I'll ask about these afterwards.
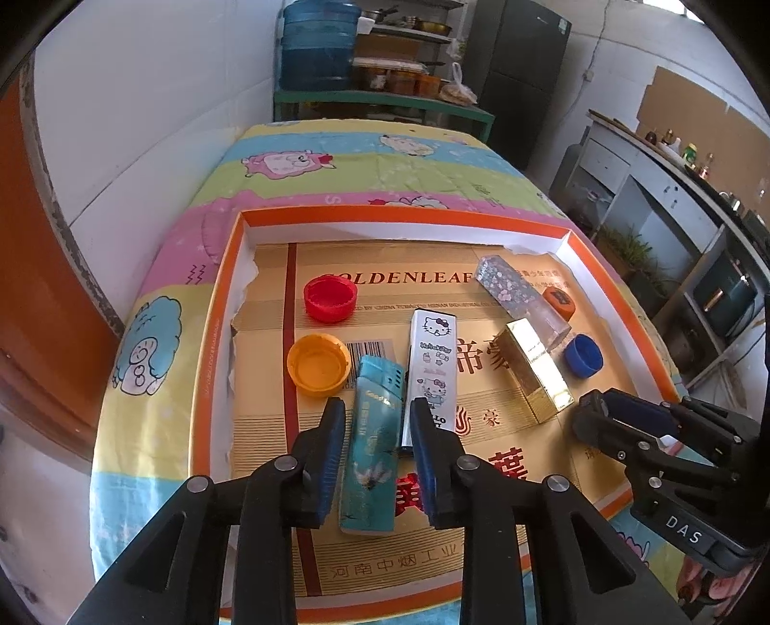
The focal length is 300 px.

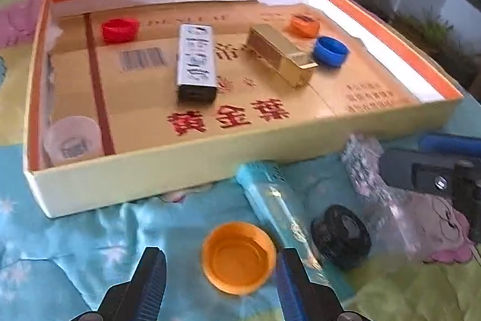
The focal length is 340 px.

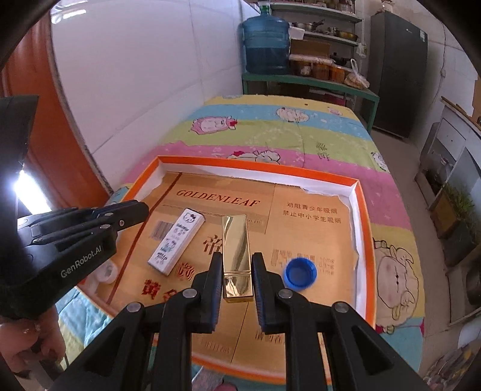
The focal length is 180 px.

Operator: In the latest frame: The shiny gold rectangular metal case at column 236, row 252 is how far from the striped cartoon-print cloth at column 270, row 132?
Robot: 12.3 inches.
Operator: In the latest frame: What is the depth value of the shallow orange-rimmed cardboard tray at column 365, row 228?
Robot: 6.6 inches.
